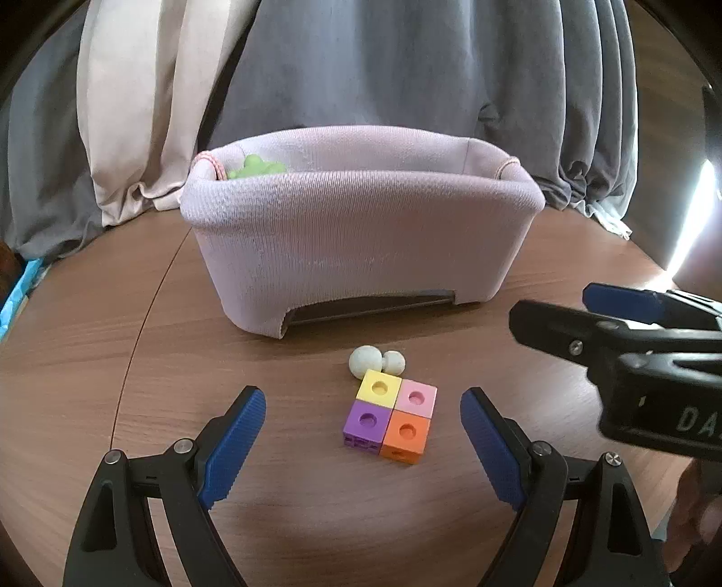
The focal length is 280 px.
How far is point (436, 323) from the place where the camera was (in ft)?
0.660

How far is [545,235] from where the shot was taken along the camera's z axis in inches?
13.56

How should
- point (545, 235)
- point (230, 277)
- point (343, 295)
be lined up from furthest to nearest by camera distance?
1. point (545, 235)
2. point (343, 295)
3. point (230, 277)

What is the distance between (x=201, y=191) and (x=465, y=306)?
0.659 ft

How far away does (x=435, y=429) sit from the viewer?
0.142m

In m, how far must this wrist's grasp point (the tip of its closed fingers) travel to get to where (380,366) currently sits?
0.028

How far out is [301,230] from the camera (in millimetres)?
123

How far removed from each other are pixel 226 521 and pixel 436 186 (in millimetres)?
193

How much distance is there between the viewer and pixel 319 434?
0.138 meters

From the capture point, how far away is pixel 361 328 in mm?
195

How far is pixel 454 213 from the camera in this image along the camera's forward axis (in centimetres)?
13.2

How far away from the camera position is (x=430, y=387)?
0.141 m

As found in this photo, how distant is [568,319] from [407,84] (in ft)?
1.570

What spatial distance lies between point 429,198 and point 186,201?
119 millimetres

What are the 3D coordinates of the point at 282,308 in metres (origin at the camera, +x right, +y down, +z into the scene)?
(-0.047, -0.003, 0.162)

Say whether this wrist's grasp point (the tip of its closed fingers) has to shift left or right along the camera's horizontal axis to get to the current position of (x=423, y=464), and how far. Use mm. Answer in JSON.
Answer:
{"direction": "right", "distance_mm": 33}

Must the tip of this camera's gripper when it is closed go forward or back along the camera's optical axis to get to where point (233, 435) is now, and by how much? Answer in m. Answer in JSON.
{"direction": "back", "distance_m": 0.051}

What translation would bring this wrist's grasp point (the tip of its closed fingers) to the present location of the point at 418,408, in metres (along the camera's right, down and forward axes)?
(0.029, 0.013, 0.001)

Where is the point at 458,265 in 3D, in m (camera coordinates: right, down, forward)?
(0.063, -0.031, 0.170)

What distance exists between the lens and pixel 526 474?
0.058m

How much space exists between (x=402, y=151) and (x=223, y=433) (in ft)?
0.804

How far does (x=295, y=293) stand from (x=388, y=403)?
7.9 centimetres

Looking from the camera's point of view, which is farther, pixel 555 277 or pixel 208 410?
pixel 555 277

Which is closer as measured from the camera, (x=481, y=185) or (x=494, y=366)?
(x=481, y=185)

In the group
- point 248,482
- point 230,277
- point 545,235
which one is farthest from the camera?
point 545,235

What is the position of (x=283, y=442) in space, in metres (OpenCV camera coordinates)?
(-0.041, 0.068, 0.133)
